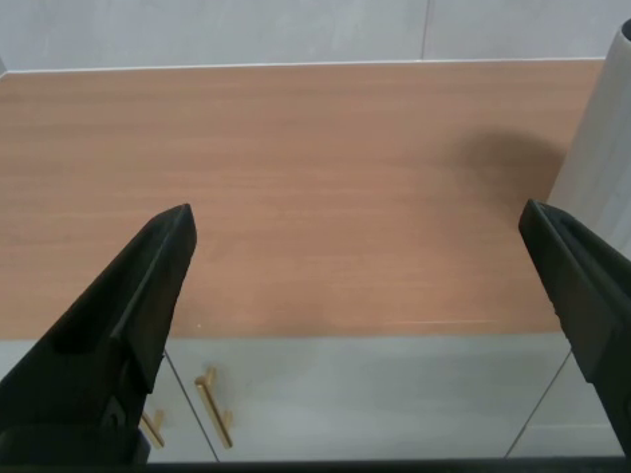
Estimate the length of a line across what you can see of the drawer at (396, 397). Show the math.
Real size ≈ 40.1 cm
Endpoints: (190, 400), (539, 395)
Apparent size = sqrt((539 - 190)^2 + (400 - 395)^2) = 349 px
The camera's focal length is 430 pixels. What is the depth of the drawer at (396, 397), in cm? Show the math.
Distance from the camera = focal length * real size / apparent size = 430 * 40.1 / 349 = 49.4 cm
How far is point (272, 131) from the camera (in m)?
0.619
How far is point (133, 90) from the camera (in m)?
0.735
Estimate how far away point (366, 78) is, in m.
0.767
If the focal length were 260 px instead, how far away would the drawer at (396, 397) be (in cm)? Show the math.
Distance from the camera = focal length * real size / apparent size = 260 * 40.1 / 349 = 29.9 cm
